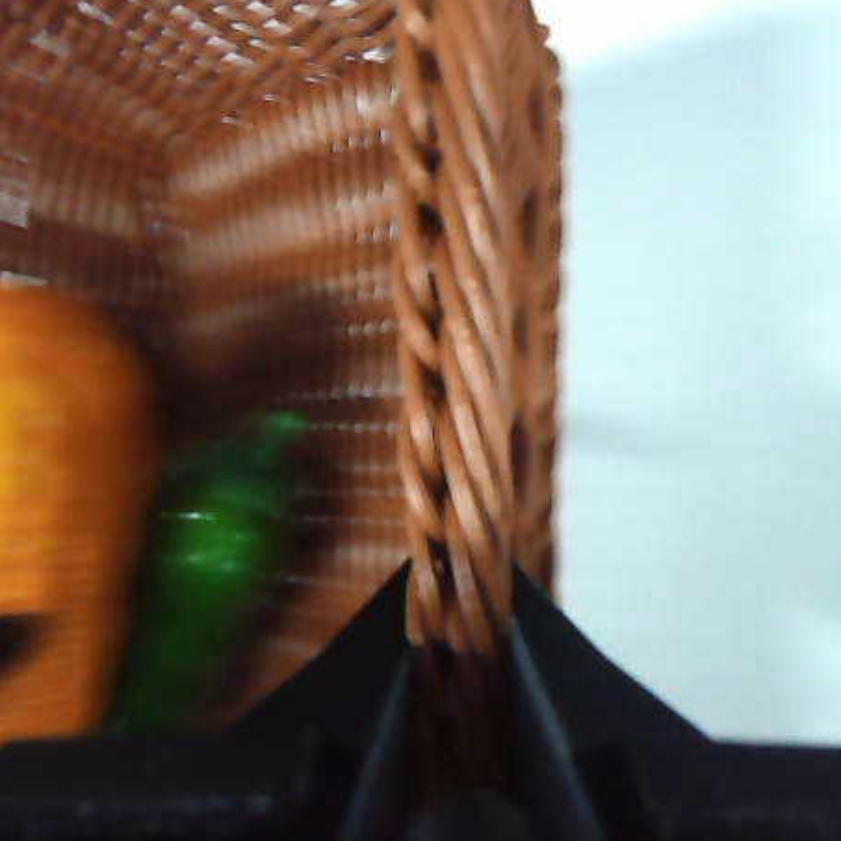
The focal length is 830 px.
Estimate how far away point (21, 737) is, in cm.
17.5
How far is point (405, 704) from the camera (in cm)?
9.4
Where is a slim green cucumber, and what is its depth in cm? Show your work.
Position in the image: (205, 569)
Endpoints: (141, 559), (276, 586)
Apparent size = √((276 − 141)² + (586 − 559)²) = 138 px
Actual size ≈ 3.2 cm
Depth = focal length × actual size ÷ apparent size = 830 × 3.2 ÷ 138 = 19.2 cm
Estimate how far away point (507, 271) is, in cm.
10.5
